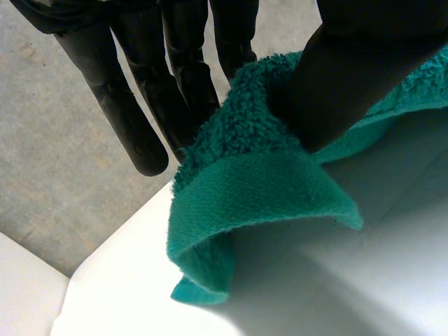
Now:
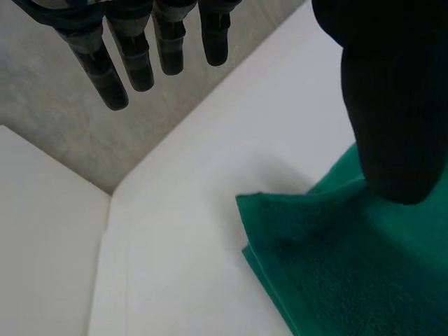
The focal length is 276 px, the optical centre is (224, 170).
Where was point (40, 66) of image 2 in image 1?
[15, 157]
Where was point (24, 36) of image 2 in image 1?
[5, 132]
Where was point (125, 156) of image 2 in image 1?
[88, 237]
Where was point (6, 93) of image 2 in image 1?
out of view
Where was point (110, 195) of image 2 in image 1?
[68, 278]
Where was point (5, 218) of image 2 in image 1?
out of view
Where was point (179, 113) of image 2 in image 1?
[143, 197]
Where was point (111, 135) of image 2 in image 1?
[76, 217]
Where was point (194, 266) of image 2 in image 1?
out of view
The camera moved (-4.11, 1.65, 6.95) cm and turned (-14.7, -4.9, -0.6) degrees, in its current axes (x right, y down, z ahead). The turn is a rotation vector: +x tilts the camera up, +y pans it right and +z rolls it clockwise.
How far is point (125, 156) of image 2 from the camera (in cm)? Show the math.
Match in image 1: (88, 237)
Lens distortion: small
Corrected for the turn = (88, 237) rotated by (14.7, 4.9, 0.6) degrees = (119, 163)
Disparity in y = 163 - 156 = 7 px, too small to triangulate
Estimated depth: about 65.8 cm
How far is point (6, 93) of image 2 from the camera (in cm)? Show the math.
Match in image 1: out of view, so can't triangulate
Estimated depth: about 53.6 cm
